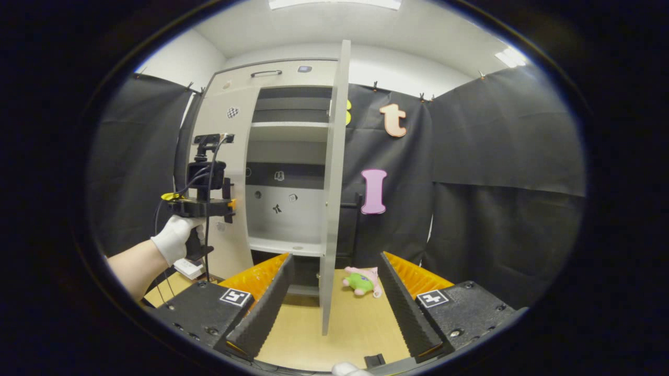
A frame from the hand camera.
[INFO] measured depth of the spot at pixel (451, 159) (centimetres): 86.2
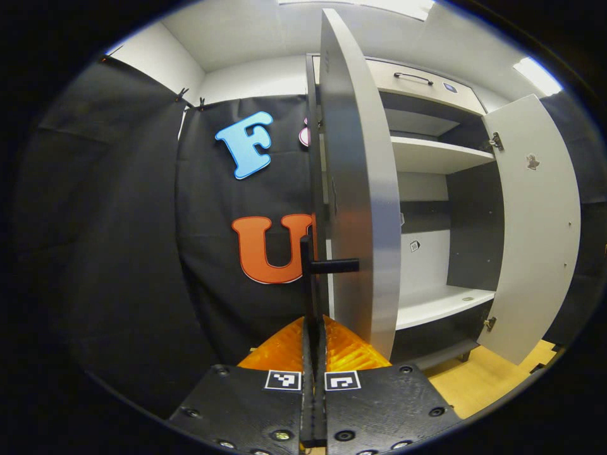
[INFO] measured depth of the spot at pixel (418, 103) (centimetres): 35.2
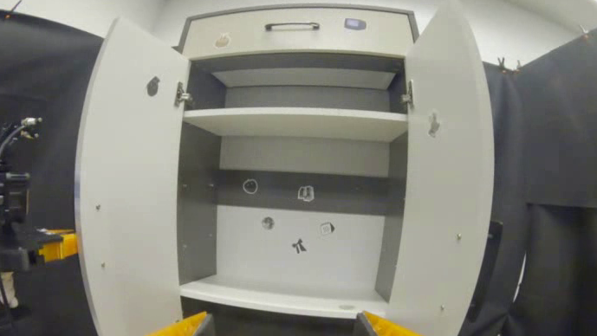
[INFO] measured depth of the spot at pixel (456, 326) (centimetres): 22.3
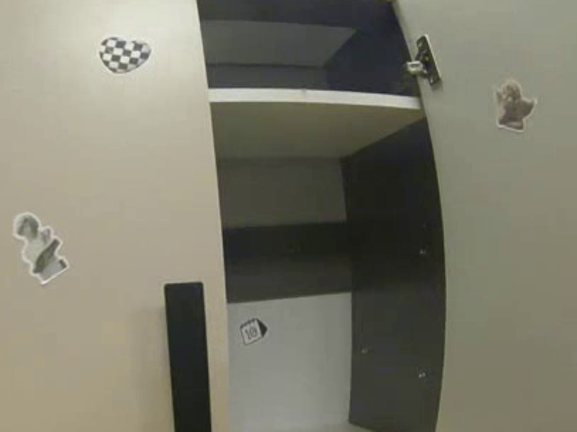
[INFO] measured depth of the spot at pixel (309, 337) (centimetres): 67.7
